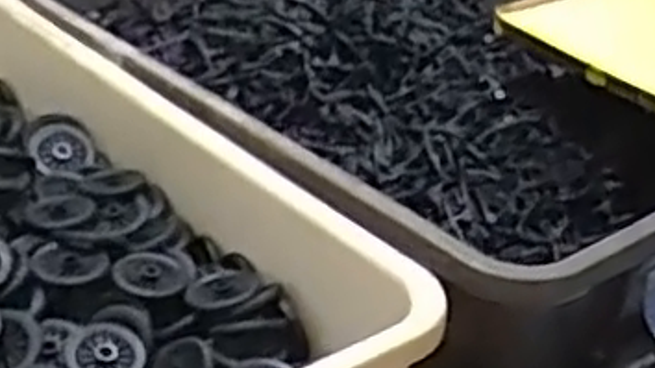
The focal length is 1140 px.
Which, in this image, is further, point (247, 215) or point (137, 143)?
point (137, 143)

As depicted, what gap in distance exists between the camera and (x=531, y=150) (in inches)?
29.51

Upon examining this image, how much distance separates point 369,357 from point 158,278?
17.0 cm

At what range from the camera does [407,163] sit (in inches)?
29.04

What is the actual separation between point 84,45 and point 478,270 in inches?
12.51

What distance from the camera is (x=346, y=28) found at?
797mm

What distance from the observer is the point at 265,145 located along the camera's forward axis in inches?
24.58

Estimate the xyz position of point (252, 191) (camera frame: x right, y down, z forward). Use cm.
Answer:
(-3.9, 0.4, 60.3)

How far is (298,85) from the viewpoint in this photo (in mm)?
777

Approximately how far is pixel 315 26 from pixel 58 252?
27.8 centimetres

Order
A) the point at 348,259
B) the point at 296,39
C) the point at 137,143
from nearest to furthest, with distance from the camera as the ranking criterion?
the point at 348,259, the point at 137,143, the point at 296,39

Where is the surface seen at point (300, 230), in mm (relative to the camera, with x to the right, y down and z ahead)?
(-13, 23, 573)

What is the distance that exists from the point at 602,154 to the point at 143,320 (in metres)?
0.333

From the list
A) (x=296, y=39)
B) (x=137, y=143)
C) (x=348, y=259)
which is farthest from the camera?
(x=296, y=39)

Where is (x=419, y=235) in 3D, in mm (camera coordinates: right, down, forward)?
(44, 25, 549)

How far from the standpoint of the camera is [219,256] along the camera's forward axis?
0.632 metres

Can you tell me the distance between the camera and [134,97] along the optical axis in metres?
0.679

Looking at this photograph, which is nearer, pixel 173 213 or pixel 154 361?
pixel 154 361

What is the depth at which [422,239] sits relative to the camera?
21.66 inches

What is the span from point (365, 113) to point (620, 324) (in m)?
0.248

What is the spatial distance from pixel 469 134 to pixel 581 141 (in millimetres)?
76

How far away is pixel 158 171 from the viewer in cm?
67.8

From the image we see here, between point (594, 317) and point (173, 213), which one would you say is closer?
point (594, 317)
